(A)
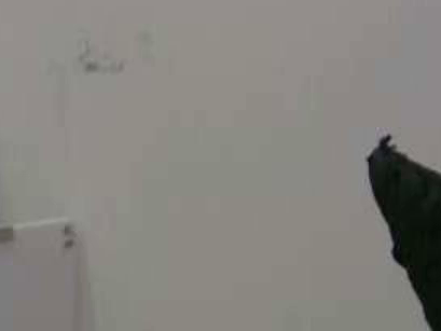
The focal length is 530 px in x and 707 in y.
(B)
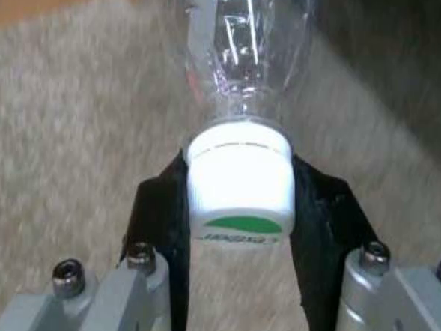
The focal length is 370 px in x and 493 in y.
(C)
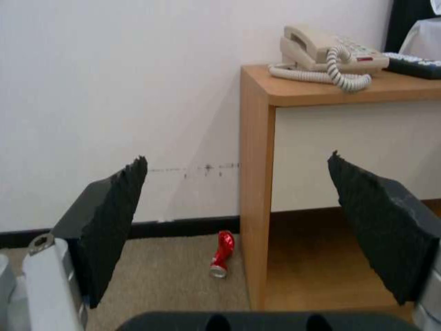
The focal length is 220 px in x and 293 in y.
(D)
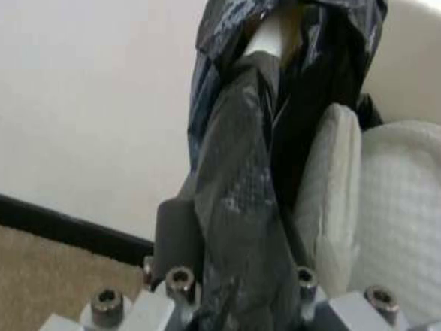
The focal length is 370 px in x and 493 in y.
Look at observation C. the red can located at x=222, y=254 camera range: 72.4 centimeters
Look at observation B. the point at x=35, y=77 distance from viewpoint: 28.3 centimeters
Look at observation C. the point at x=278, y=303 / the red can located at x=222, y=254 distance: 23.8 centimeters
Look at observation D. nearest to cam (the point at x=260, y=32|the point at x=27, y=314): the point at x=260, y=32
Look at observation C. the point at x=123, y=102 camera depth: 66.5 centimeters
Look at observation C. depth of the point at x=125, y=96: 66.0 centimeters
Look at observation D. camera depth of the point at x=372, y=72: 20.7 centimeters
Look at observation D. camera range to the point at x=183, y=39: 53.5 centimeters
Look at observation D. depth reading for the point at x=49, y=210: 63.5 centimeters
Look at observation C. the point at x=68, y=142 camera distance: 69.0 centimeters
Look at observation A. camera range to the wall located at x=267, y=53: 80.2 centimeters
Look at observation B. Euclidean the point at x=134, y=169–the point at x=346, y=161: 16.0 centimeters
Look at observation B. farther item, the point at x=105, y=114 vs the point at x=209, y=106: the point at x=105, y=114
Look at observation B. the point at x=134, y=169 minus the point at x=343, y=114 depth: -5.2 centimeters
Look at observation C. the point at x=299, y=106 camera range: 36.0 centimeters
